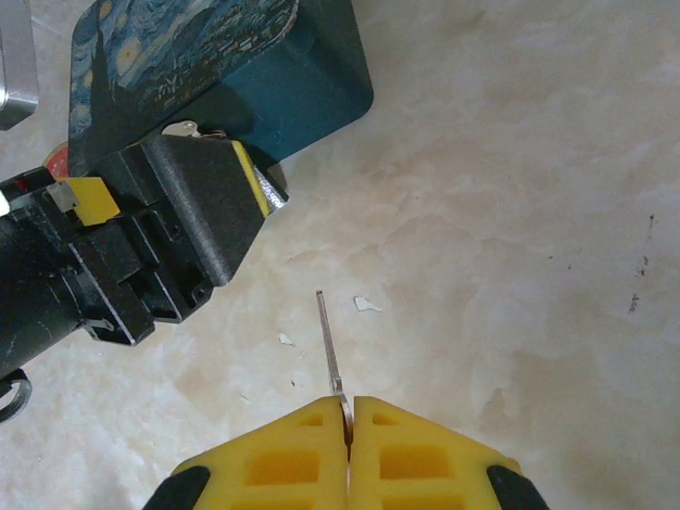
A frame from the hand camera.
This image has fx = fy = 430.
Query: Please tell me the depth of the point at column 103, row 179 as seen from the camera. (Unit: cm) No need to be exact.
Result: 15 cm
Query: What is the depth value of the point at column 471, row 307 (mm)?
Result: 187 mm
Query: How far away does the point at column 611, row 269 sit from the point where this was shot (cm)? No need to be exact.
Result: 16 cm
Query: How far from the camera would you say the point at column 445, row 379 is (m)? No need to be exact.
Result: 0.19 m
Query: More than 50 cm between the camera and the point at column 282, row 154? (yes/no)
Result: No
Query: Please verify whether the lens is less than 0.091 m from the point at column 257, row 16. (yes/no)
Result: No
